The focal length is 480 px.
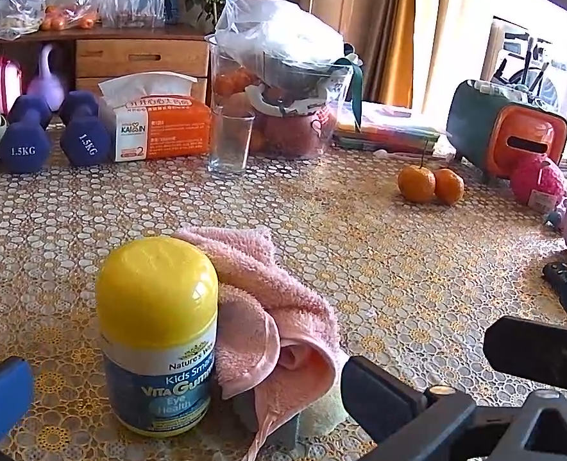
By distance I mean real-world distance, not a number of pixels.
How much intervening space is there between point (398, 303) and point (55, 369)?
29.2 cm

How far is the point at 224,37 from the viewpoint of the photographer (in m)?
0.599

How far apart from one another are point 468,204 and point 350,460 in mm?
483

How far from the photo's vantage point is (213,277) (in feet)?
0.750

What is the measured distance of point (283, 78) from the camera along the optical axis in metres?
0.621

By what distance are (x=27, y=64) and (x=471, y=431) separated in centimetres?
189.6

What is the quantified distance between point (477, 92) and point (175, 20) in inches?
57.29

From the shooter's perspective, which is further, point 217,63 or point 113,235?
point 217,63

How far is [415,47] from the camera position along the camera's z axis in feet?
5.351

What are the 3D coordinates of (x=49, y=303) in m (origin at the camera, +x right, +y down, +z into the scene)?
(-0.178, 0.056, 0.336)

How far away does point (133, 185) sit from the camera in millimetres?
530

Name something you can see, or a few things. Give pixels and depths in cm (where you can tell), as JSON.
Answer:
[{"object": "drinking glass", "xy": [230, 138]}, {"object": "tissue pack", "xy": [157, 119], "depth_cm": 57.0}, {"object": "vitamin bottle", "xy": [157, 338], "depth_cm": 20.9}, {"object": "crumpled pink towel", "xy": [270, 324], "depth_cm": 25.9}]

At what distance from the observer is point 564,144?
0.747 metres

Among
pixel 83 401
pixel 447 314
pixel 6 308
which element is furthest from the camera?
pixel 447 314

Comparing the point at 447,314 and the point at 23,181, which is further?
the point at 23,181

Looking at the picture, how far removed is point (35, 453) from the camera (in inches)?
8.84

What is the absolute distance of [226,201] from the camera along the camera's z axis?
0.533 metres

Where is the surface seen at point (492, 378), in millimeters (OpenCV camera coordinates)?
(177, 117, 356)
